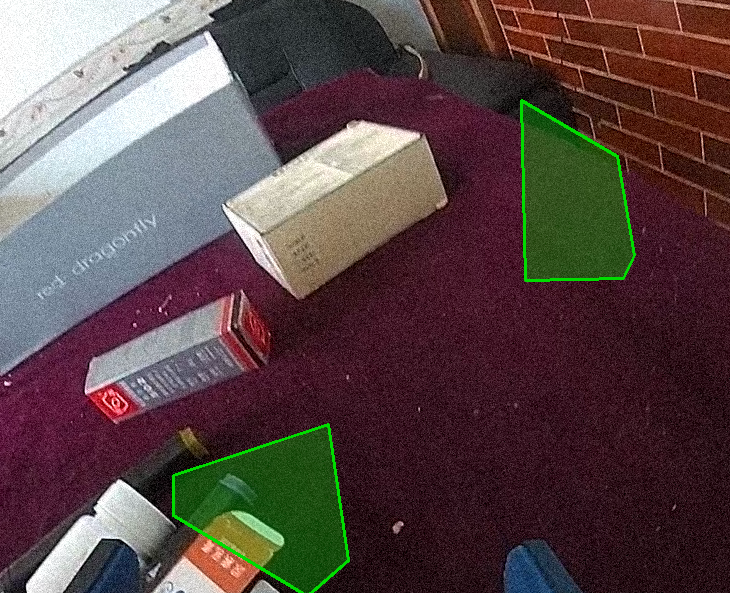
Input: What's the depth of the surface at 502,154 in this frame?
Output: 322 mm
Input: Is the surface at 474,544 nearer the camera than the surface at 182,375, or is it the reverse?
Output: The surface at 474,544
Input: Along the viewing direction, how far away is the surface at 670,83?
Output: 738 mm
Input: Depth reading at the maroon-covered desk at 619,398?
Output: 167 mm
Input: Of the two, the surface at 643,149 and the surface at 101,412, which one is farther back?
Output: The surface at 643,149
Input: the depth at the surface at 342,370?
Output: 231 mm
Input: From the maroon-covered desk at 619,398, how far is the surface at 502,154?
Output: 194 mm
